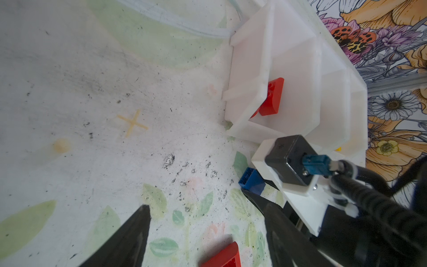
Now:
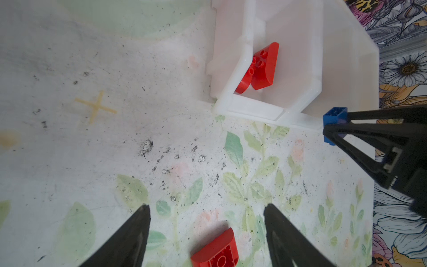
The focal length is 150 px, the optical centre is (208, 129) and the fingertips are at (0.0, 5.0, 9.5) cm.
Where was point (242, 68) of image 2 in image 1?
[257, 102]
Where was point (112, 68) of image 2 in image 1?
[148, 91]
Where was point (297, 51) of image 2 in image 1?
[300, 87]
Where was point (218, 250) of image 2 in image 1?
[223, 263]
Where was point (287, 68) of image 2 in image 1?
[291, 101]
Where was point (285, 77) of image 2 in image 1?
[289, 108]
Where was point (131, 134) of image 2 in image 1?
[158, 148]
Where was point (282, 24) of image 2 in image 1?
[287, 63]
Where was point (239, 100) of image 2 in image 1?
[250, 126]
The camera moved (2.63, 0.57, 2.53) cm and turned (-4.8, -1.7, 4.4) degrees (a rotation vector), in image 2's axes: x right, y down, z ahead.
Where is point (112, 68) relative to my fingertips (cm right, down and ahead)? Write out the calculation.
Same point in image 1: (148, 91)
Lens distortion: small
Corrected for the turn = (148, 91) rotated by (4.8, 1.7, -4.4) degrees = (149, 83)
Shift in x = 149 − 112 = 37 px
Pixels from centre = 149 − 208 = -59 px
Depth = (focal length × move right − pixels from centre × move ahead) / shift = (150 × 2.63 − (-59) × 2.53) / 37 = (394.5 − (-149.27)) / 37 = 543.77 / 37 = 14.7 cm
Right of the camera ≈ -9.5 cm
Down from the camera ≈ -5.6 cm
Offset = (right, down, depth) − fingertips = (-9.5, -5.6, 14.7) − (0.0, 5.0, 9.5) = (-9.5, -10.6, 5.2) cm
Between the fingers? no
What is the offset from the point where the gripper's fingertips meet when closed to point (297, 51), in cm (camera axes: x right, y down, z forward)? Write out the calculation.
Same point in image 1: (300, 87)
Lens distortion: small, but non-square pixels can throw off triangulation
Depth by eye ≈ 19.8 cm
Right of the camera ≈ 11.7 cm
Down from the camera ≈ -9.7 cm
Offset = (right, down, depth) − fingertips = (11.7, -9.7, 19.8) − (0.0, 5.0, 9.5) = (11.7, -14.7, 10.3) cm
Between the fingers? no
